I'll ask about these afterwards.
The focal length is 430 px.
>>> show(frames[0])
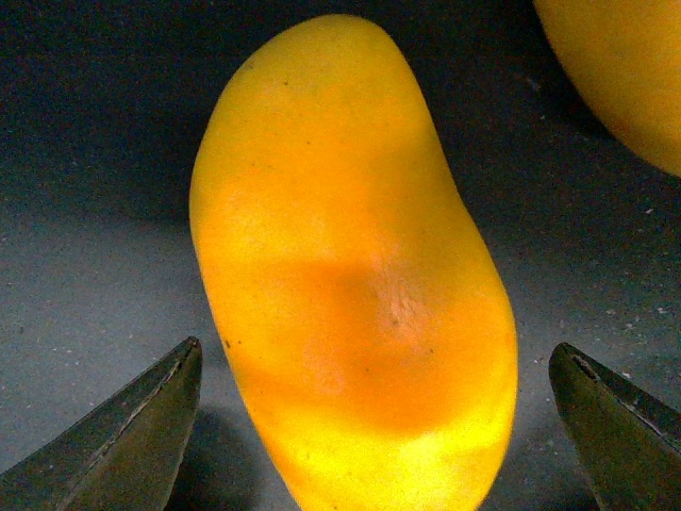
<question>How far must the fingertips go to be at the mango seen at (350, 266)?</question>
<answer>3.4 centimeters.</answer>
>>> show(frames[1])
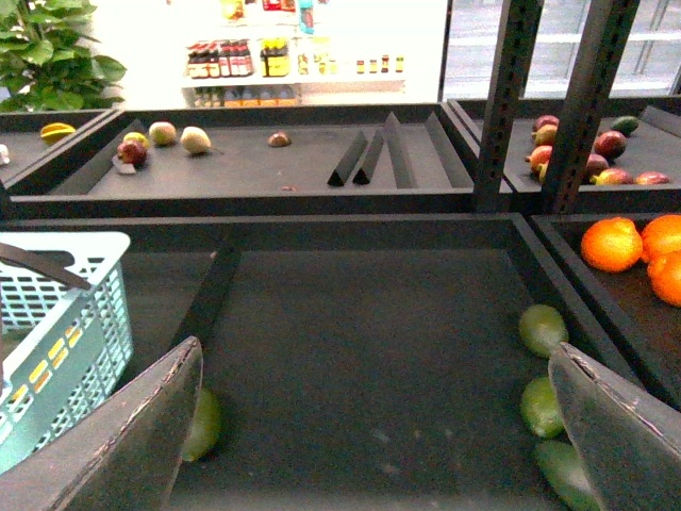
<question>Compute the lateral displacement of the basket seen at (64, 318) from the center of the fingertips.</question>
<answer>29.6 centimeters to the left.</answer>
